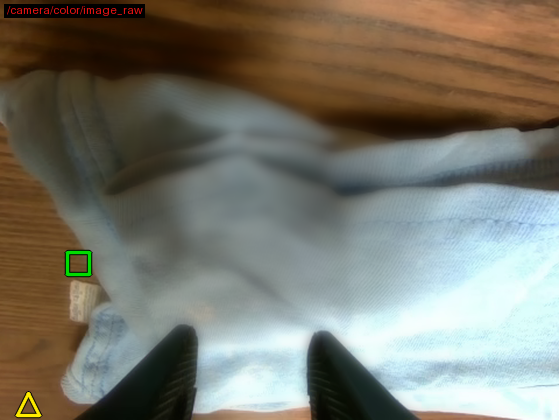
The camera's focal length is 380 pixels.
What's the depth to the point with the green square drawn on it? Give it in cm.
14.0
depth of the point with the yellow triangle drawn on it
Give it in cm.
20.7
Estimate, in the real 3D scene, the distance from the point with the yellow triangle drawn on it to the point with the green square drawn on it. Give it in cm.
13.1
